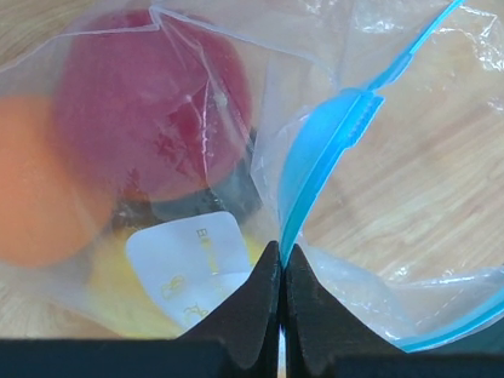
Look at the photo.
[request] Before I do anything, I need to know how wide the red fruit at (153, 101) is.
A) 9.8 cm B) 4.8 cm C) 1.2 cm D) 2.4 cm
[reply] A
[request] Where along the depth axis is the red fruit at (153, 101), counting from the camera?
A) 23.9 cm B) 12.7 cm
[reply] A
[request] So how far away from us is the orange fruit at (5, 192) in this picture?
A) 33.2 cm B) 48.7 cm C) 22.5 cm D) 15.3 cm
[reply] C
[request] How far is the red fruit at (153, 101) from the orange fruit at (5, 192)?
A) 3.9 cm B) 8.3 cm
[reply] B
